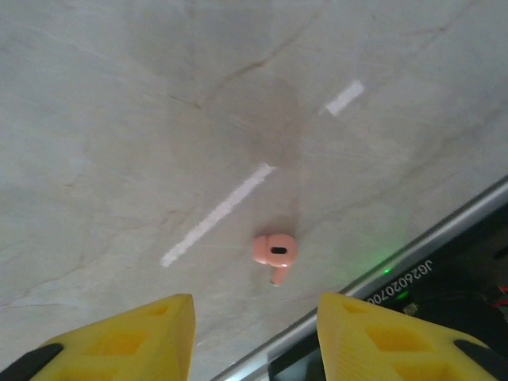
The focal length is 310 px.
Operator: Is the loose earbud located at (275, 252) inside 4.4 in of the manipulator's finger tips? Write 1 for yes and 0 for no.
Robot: 1
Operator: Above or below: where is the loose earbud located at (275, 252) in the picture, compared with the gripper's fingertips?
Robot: above
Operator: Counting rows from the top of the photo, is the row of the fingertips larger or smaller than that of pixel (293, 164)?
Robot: larger
